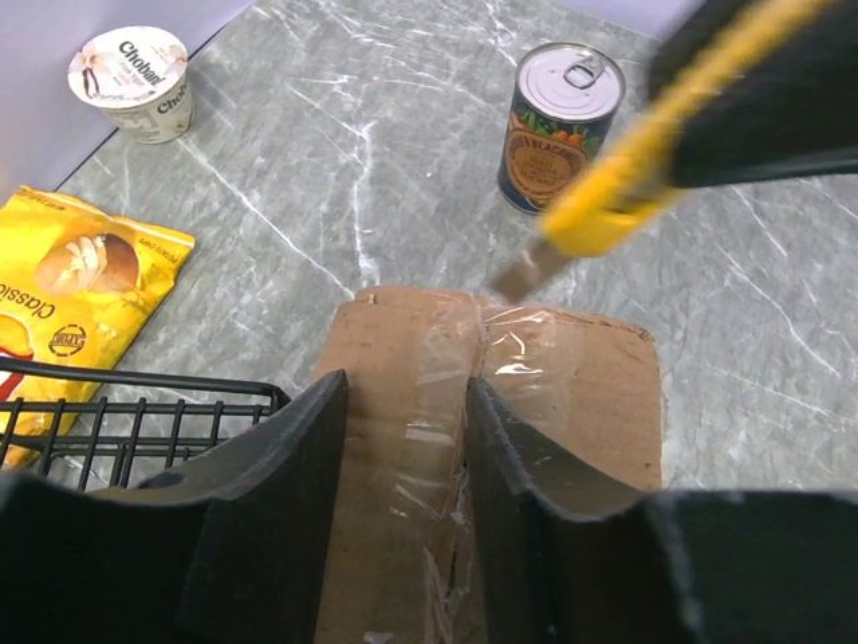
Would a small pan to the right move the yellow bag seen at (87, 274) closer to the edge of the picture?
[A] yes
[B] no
A
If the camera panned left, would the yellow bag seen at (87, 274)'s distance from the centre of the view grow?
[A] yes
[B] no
B
